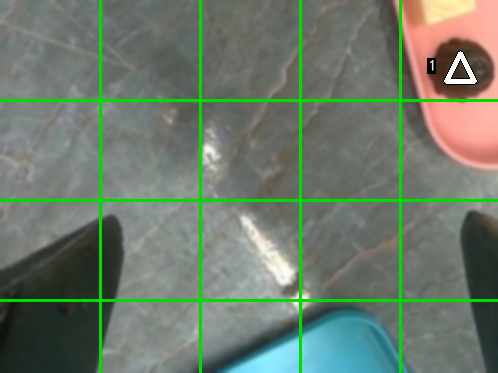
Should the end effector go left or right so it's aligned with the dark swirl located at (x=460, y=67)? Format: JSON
{"value": "right"}
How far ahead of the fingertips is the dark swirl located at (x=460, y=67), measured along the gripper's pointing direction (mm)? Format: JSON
{"value_mm": 119}
